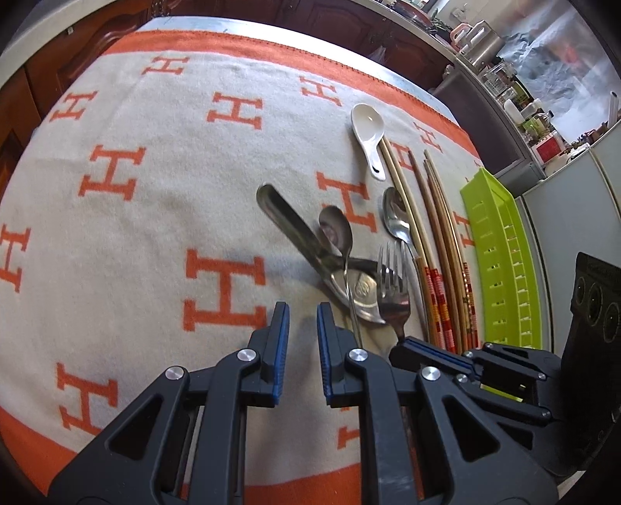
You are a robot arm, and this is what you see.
Find the distance between the grey blanket at pixel 154,163 and the camera. Answer in inches.
4.9 in

Can you see whether the point at 501,204 or the point at 159,180 is farther from the camera?
The point at 501,204

Compare the point at 229,384 with the point at 279,334: which one is closer to the camera?
The point at 229,384

what is distance of the point at 199,390 to the camera
Answer in inches.
2.5 in

